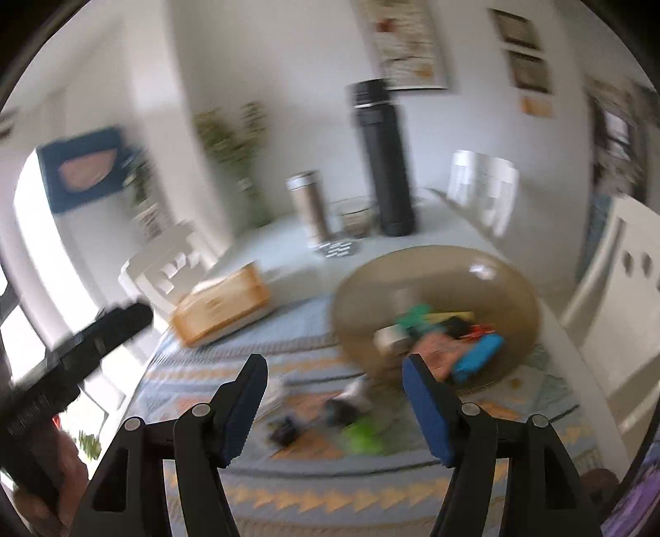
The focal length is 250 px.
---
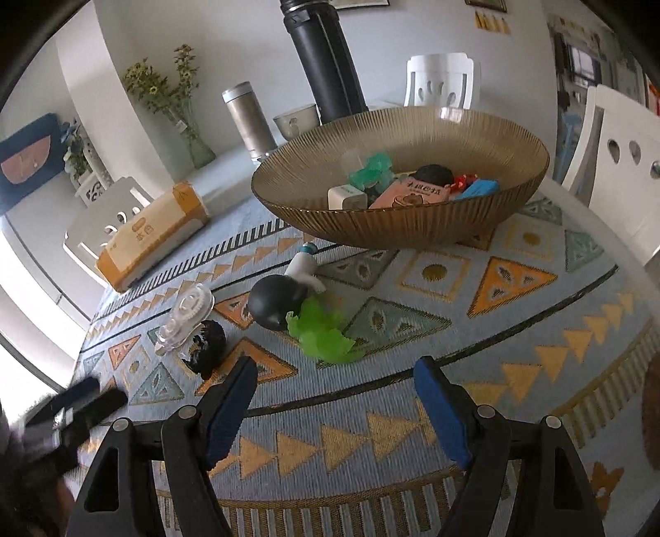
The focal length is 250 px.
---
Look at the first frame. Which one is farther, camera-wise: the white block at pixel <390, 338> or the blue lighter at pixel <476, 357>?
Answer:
The white block.
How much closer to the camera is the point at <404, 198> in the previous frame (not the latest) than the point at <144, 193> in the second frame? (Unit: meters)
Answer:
0.120 meters.
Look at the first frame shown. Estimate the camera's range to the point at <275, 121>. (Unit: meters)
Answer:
Roughly 0.784 meters.
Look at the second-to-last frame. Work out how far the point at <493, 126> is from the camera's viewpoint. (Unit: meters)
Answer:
Roughly 0.732 meters.
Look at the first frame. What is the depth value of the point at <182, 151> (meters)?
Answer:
Roughly 0.698 meters.
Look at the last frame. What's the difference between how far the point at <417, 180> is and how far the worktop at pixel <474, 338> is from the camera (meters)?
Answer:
Roughly 0.079 meters.
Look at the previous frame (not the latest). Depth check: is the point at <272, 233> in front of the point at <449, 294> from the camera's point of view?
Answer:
No.
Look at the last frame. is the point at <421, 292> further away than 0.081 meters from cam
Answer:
Yes.
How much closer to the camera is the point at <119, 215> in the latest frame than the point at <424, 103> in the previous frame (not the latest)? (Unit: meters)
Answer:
0.174 meters.
